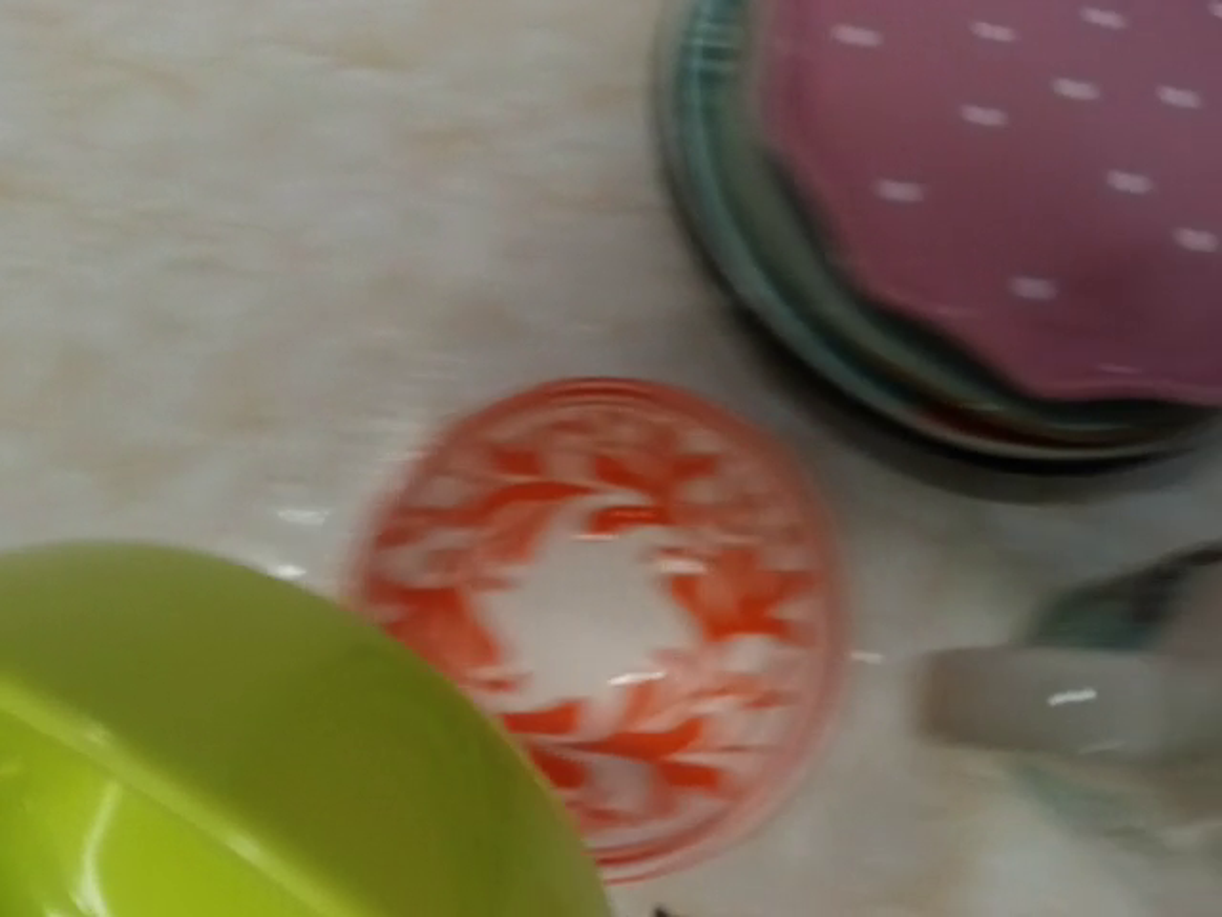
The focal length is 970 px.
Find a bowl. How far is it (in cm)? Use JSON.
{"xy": [600, 553], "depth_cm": 26.1}
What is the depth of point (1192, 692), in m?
0.147
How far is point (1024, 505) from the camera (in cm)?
27.7
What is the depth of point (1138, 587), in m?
0.204
